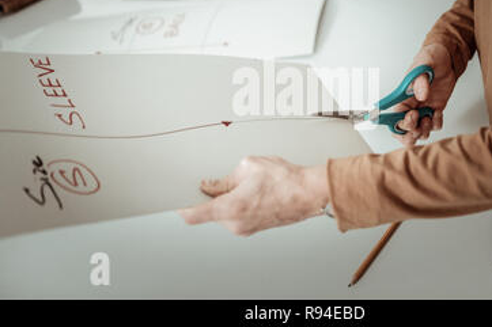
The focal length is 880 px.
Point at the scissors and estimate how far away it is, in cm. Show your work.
Location: (389, 103)
Endpoints: (317, 116), (432, 82)
Size in pixels = √((432 - 317)² + (116 - 82)²) = 120 px
Real size ≈ 16.8 cm
Depth = focal length · real size / size in pixels = 880 · 16.8 / 120 = 123.2 cm
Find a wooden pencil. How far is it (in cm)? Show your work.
Location: (374, 254)
Endpoints: (348, 286), (398, 221)
Size in pixels = √((398 - 348)² + (286 - 221)²) = 82 px
Real size ≈ 10.8 cm
Depth = focal length · real size / size in pixels = 880 · 10.8 / 82 = 115.9 cm
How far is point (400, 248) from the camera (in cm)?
118.4
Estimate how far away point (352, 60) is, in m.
1.492
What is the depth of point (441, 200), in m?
1.012
